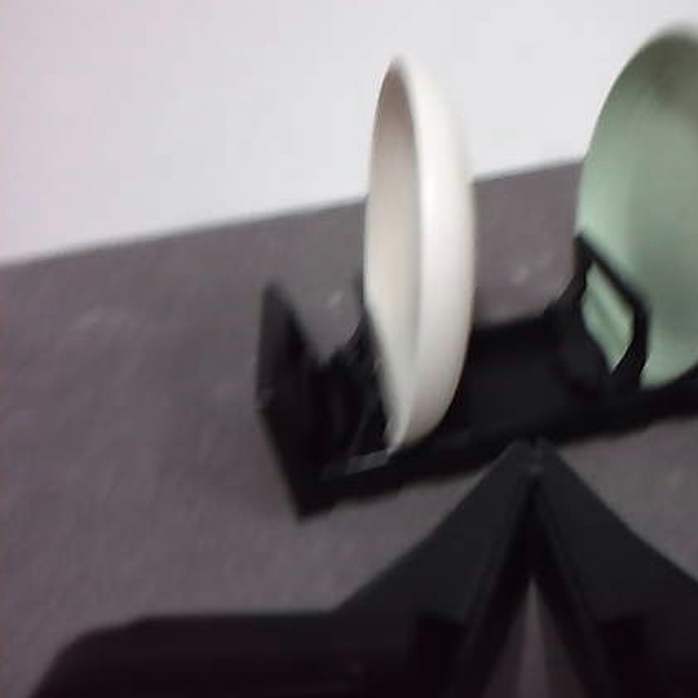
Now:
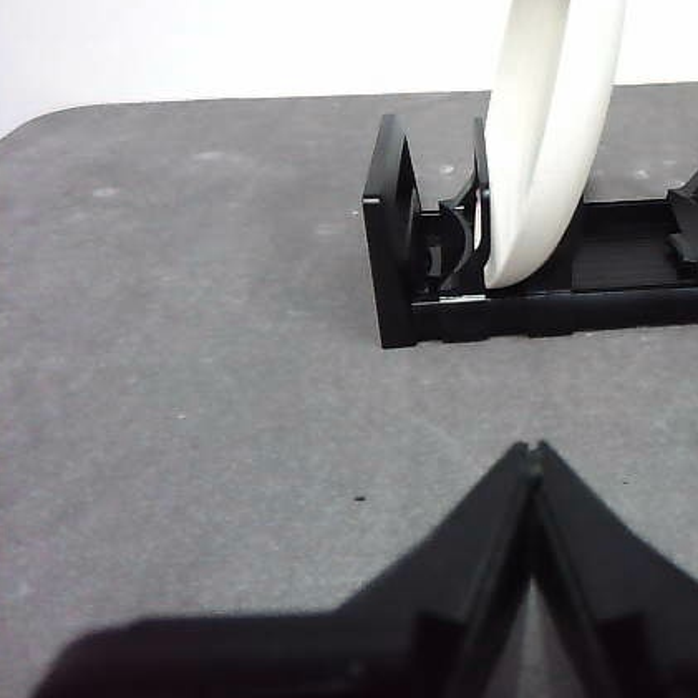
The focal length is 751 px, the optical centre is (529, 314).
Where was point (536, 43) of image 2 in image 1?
[404, 197]
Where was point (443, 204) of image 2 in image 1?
[336, 358]
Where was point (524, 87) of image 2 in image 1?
[399, 236]
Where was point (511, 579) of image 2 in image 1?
on the gripper
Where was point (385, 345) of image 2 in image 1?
[302, 515]
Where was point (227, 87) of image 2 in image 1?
[98, 233]
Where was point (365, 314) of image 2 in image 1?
[277, 483]
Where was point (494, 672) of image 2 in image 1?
on the gripper
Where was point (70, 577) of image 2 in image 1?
out of view
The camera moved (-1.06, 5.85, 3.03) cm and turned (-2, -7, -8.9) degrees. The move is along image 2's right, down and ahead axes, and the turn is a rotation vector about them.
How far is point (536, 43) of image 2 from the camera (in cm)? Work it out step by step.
Same point in image 1: (404, 197)
Lens distortion: small
Without the rotation = (404, 197) rotated by (2, 7, 8.9) degrees = (517, 161)
Shift in y = 161 - 43 = 118 px
Pixels from centre = 161 - 314 = -153 px
Depth = (focal length * move down - pixels from centre * move ahead) / shift = (751 * 5.85 - (-153) * 3.03) / 118 = (4393.35 - (-463.59)) / 118 = 4856.94 / 118 = 41.2 cm
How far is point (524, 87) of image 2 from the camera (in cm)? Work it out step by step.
Same point in image 1: (399, 236)
Lens distortion: small
Without the rotation = (399, 236) rotated by (2, 7, 8.9) degrees = (507, 199)
Shift in y = 199 - 87 = 112 px
Pixels from centre = 199 - 314 = -115 px
Depth = (focal length * move down - pixels from centre * move ahead) / shift = (751 * 5.85 - (-115) * 3.03) / 112 = (4393.35 - (-348.45)) / 112 = 4741.8 / 112 = 42.3 cm
